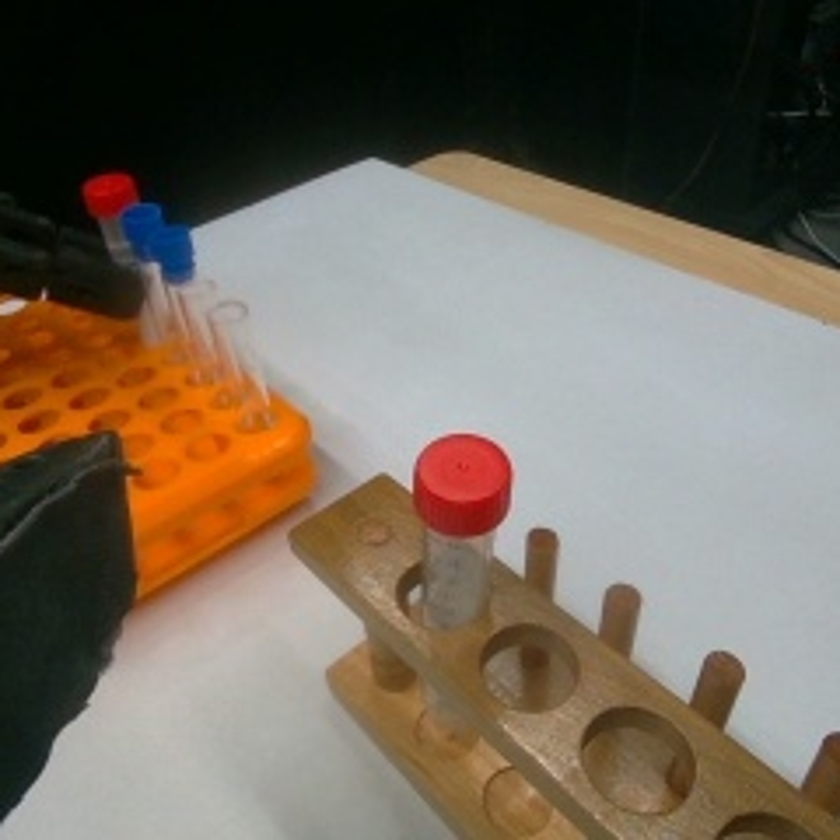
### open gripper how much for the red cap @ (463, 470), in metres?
0.019 metres.

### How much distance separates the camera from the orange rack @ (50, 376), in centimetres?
34.7 centimetres.

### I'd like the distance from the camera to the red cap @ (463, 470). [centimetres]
15.8 centimetres.

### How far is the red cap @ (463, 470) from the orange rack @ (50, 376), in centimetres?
26.2 centimetres.

